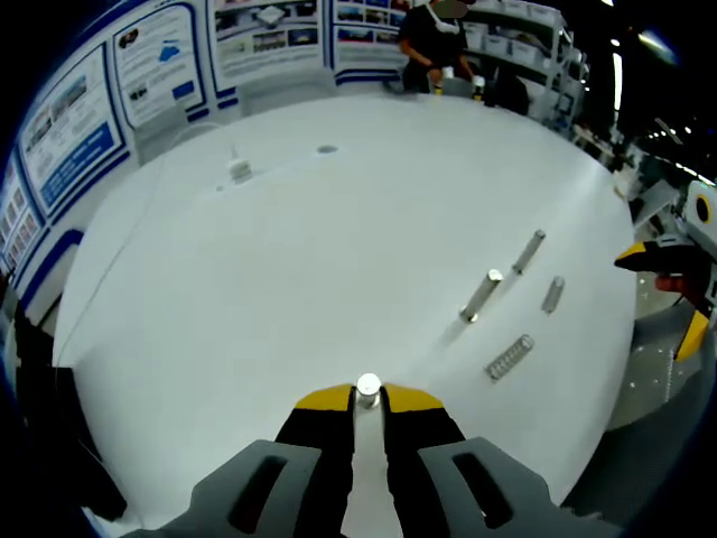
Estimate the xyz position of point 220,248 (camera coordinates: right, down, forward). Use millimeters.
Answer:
(-170, -31, 247)

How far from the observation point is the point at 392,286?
21.8 cm

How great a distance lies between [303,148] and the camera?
420 millimetres

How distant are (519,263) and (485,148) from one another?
0.413 m

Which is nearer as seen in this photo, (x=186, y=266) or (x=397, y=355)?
(x=397, y=355)

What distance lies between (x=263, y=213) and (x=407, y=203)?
18.9cm

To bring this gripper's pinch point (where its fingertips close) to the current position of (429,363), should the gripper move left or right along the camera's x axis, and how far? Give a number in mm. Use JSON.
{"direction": "right", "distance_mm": 49}

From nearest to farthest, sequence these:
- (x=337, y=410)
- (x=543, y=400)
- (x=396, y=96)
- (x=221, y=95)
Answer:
1. (x=337, y=410)
2. (x=543, y=400)
3. (x=396, y=96)
4. (x=221, y=95)

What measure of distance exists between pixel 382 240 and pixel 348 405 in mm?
192

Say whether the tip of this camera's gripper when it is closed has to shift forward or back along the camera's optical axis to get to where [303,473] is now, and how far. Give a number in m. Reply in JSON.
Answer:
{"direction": "back", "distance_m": 0.069}

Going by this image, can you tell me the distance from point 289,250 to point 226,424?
181mm

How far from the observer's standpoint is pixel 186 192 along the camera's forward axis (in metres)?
0.342

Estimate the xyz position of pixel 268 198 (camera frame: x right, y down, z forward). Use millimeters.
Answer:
(-133, -107, 306)

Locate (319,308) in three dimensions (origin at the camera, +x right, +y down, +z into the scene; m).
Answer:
(-0.037, 0.030, 0.203)

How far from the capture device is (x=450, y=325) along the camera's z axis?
19.3cm

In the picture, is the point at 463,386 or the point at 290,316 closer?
the point at 463,386

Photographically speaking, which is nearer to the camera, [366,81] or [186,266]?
[186,266]

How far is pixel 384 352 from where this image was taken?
0.179 meters

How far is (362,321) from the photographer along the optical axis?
0.643ft

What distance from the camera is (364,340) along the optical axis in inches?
7.30

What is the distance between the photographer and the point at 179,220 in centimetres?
28.7

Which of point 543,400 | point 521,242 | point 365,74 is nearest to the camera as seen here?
point 543,400

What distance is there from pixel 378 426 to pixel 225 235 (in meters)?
0.267

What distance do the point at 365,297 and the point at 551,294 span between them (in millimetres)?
209

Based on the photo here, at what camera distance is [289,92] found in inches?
28.71

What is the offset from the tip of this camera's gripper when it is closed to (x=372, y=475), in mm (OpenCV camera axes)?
(4, 79, 4)

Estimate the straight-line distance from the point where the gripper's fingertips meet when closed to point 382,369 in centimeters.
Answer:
5.8
